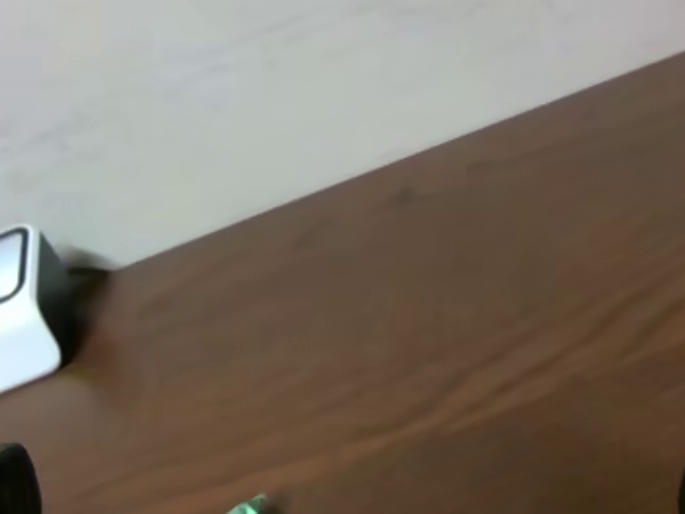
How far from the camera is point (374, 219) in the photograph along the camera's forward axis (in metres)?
0.54

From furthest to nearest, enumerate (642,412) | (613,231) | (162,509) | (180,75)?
(180,75) → (613,231) → (162,509) → (642,412)

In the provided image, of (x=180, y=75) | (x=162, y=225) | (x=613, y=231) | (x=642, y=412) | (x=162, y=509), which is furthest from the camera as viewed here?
(x=162, y=225)

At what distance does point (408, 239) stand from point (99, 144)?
0.961 ft

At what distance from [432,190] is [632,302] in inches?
9.14

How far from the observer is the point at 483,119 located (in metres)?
0.62

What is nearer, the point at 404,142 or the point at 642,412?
the point at 642,412

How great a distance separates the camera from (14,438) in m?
0.44

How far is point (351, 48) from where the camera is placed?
573 mm

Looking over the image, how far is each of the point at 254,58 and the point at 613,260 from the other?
13.65 inches

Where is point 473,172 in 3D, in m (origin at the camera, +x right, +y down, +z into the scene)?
(0.114, -0.074, 0.556)

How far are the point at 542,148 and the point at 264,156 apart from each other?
0.25 m

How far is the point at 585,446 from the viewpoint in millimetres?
285

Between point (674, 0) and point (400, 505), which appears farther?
point (674, 0)

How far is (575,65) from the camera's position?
0.61 m

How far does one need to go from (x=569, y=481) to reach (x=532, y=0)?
18.02 inches

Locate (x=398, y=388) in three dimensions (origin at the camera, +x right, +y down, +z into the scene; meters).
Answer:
(0.032, 0.074, 0.358)

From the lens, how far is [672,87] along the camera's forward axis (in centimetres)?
56.8

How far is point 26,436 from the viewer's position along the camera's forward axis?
441mm

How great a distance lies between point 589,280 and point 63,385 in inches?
15.06

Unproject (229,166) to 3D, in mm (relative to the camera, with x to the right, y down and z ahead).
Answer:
(-106, -85, 604)

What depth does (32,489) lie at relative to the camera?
0.09m

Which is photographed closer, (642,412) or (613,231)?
(642,412)
